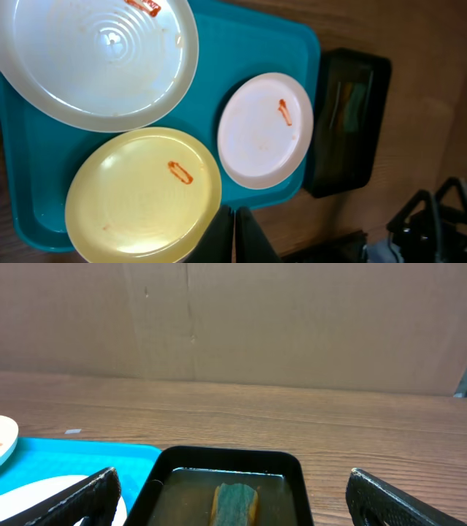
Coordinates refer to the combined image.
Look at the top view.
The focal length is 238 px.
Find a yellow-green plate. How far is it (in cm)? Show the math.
Location: (142, 193)
Opposite edges: (67, 195), (221, 195)
Size in the image = 221 - 67 = 154 px
True size ~ 19.1 cm
Depth = focal length * true size / size in the image = 238 * 19.1 / 154 = 29.5 cm
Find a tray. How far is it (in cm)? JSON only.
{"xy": [248, 44], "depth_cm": 34.9}
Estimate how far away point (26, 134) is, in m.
0.238
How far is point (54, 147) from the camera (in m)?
0.253
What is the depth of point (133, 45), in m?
0.267
